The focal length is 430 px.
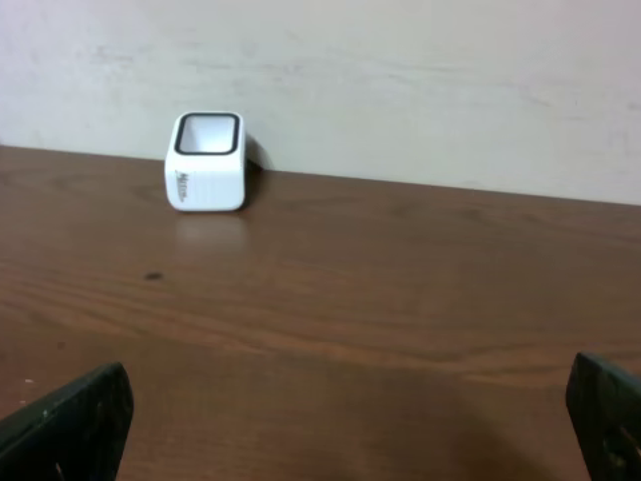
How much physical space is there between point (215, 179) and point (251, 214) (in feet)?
0.189

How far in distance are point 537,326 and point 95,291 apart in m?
0.378

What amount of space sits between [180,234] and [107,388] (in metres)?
0.395

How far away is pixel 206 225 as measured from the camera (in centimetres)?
48.4

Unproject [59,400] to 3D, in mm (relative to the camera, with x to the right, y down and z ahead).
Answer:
(-44, 27, 75)

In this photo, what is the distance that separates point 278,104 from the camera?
566 millimetres

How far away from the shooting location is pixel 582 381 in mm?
88

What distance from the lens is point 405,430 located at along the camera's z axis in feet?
0.884

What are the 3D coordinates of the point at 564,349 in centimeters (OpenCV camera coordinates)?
(19.1, 8.5, 32.9)

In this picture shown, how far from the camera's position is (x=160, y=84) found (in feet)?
1.906

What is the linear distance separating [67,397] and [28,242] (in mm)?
449

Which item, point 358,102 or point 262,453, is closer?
point 262,453

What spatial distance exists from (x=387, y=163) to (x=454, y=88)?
125 mm

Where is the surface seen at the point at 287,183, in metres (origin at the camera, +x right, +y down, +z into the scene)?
(-0.043, -0.076, 0.583)

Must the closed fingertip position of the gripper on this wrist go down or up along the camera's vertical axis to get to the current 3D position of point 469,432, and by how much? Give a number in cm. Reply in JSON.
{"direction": "down", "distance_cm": 8.6}

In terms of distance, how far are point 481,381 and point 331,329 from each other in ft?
0.387

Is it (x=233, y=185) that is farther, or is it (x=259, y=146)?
(x=259, y=146)

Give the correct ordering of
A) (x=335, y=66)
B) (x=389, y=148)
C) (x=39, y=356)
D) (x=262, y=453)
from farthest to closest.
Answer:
(x=389, y=148), (x=335, y=66), (x=39, y=356), (x=262, y=453)

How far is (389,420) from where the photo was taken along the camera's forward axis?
27.6cm

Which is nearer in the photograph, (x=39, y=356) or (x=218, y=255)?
(x=39, y=356)

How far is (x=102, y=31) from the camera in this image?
1.831 ft

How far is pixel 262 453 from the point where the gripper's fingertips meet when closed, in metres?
0.190

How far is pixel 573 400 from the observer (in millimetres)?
92

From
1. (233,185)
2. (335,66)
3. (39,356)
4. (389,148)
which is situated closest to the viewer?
(39,356)

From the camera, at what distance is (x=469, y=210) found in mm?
529

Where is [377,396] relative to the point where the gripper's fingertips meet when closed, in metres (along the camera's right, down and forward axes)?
(0.034, 0.071, 0.197)

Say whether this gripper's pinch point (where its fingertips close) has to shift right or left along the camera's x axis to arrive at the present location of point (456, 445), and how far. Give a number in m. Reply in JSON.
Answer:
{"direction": "right", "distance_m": 0.078}
